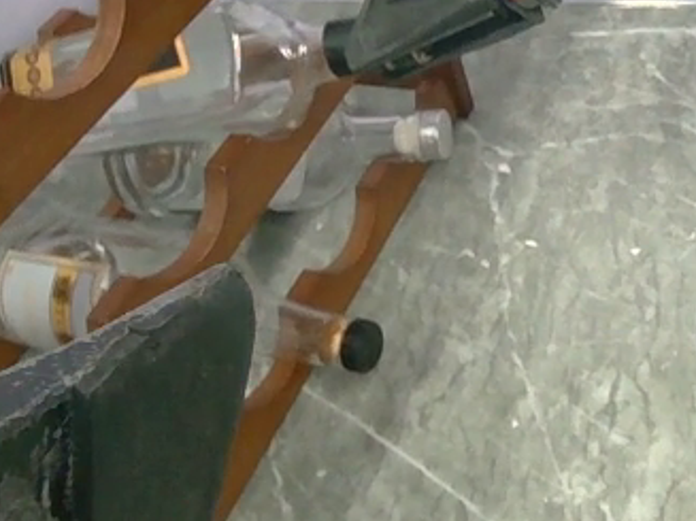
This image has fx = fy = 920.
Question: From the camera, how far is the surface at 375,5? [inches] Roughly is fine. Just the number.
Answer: 17

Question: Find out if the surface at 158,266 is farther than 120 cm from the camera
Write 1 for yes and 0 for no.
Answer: 0

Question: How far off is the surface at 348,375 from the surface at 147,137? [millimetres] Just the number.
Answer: 176

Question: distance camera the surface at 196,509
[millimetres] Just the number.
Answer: 132

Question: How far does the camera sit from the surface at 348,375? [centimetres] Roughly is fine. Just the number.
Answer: 55

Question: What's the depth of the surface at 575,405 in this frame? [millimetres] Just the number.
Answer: 489

